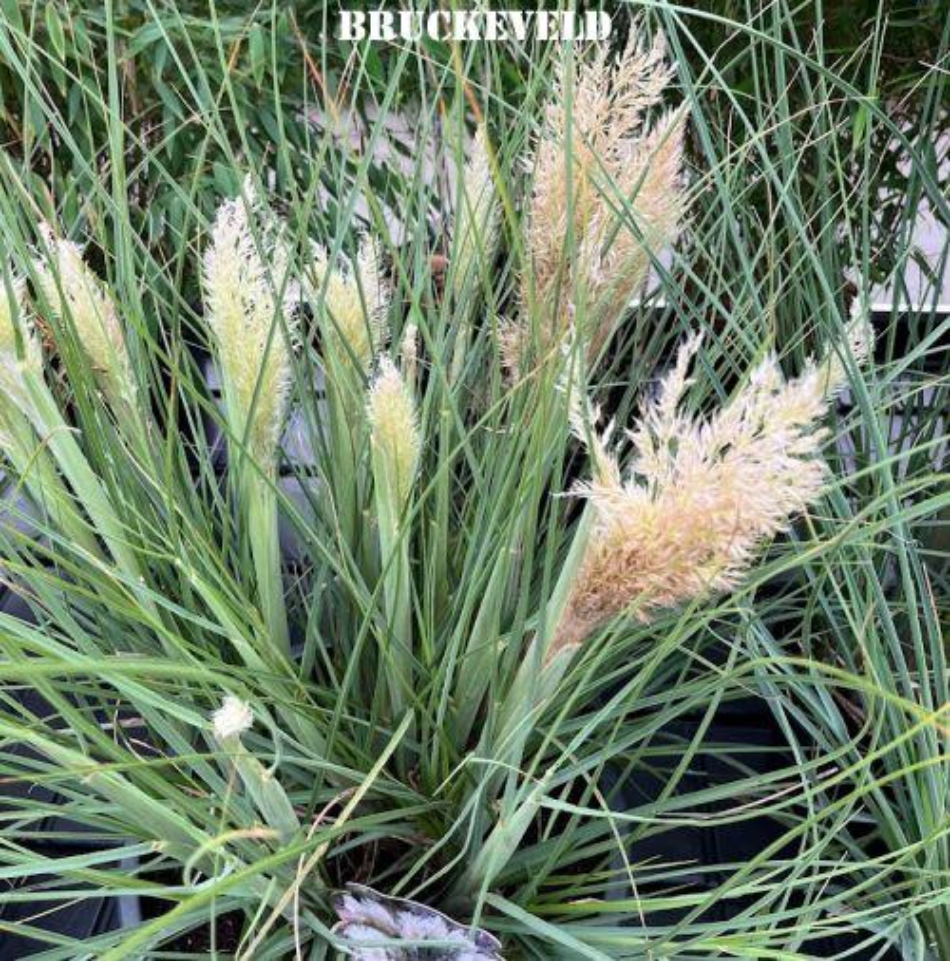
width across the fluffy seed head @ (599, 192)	9.6 cm.
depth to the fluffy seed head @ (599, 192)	98.5 cm.
